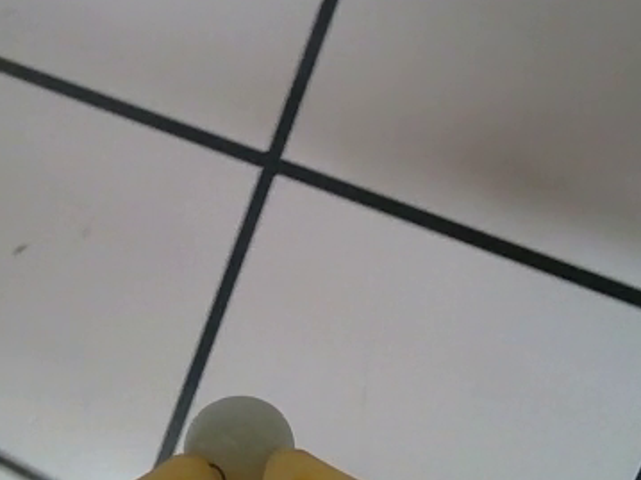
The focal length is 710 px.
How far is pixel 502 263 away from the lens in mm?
160

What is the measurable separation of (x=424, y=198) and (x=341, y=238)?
20 mm

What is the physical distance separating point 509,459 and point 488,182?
2.42 inches

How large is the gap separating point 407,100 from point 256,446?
0.313ft

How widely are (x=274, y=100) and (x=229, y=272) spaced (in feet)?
0.138

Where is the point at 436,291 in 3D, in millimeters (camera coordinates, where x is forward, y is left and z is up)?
(163, -25, -12)

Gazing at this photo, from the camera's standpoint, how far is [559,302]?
0.159 meters

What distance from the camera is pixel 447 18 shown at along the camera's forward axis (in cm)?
15.9

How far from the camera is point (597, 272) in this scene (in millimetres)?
158

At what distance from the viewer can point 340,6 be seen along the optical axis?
16.2 cm

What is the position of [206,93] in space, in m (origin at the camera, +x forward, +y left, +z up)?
(0.167, 0.028, 0.035)

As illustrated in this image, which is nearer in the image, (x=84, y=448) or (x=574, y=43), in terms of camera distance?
(x=574, y=43)

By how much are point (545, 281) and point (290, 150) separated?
0.207ft

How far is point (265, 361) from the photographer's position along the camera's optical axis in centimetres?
16.9

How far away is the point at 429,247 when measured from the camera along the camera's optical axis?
6.39 inches

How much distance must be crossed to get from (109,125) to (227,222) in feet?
0.128

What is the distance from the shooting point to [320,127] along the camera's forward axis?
16.4 cm

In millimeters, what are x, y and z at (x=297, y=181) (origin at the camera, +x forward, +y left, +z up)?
(166, 6, 14)

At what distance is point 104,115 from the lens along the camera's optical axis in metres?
0.172
